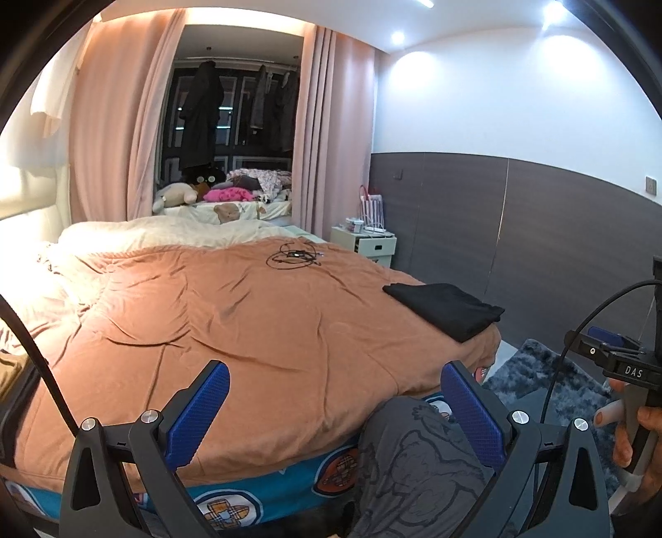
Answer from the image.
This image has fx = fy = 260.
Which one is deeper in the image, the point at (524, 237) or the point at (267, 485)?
The point at (524, 237)
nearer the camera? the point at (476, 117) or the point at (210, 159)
The point at (476, 117)
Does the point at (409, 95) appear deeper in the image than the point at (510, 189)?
Yes
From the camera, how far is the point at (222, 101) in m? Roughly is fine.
~1.66 meters
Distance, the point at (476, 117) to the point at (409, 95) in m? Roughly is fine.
~0.69 meters
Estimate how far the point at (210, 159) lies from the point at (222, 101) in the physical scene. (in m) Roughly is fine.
~0.59 meters
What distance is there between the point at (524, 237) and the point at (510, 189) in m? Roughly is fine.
~0.29 meters
